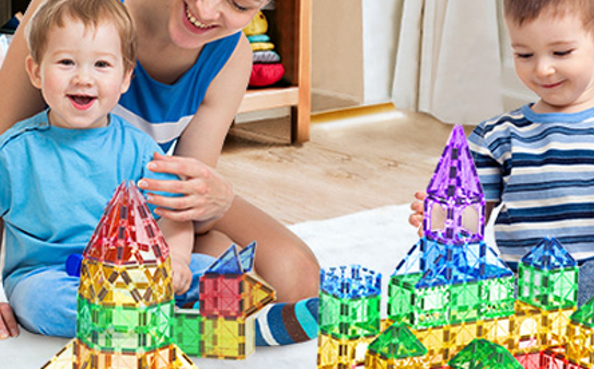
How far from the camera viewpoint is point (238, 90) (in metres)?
1.79

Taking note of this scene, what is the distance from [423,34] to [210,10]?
6.43 feet

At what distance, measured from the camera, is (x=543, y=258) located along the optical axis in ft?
4.63

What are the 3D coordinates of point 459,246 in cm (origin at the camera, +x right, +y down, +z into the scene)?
(18, 7, 133)

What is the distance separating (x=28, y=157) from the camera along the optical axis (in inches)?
63.0

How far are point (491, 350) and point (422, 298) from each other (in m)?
0.10

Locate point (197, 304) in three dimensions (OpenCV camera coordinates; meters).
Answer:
(-0.13, 0.16, 1.60)

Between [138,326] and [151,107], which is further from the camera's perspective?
[151,107]

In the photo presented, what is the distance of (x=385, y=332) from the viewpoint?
1263 millimetres

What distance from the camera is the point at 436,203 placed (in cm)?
135

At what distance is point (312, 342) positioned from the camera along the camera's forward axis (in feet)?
5.44

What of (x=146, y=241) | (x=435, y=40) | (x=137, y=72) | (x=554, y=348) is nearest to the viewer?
(x=146, y=241)

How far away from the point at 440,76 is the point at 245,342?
79.0 inches

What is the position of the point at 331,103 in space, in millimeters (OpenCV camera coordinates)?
(100, -237, 3530)

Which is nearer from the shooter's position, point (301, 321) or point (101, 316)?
point (101, 316)

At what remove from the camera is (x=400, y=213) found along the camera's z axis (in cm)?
238

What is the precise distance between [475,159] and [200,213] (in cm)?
42

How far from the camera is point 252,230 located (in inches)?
71.3

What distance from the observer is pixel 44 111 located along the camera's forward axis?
1683 mm

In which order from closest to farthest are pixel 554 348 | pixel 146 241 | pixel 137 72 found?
1. pixel 146 241
2. pixel 554 348
3. pixel 137 72

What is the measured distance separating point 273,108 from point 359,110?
338 millimetres

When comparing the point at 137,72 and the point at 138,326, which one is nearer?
the point at 138,326

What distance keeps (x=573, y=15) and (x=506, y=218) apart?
308 millimetres
